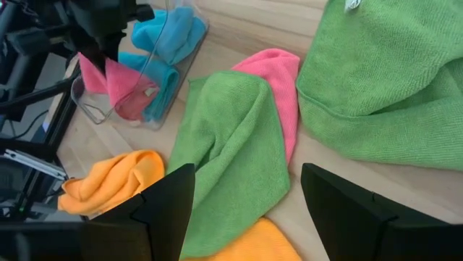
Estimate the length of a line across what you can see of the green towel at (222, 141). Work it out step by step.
True size ≈ 21.2 cm
Opposite edges: (211, 75), (238, 235)
Size in pixels = √((238 - 211)² + (235 - 75)²) = 162 px
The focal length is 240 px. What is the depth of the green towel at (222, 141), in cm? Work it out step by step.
Distance = focal length · true size / size in pixels = 240 · 21.2 / 162 = 31.4 cm
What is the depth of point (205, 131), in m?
0.33
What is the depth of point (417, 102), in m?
0.22
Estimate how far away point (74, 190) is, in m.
0.48
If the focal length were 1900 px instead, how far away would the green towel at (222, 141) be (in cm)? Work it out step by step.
Distance = focal length · true size / size in pixels = 1900 · 21.2 / 162 = 248.6 cm
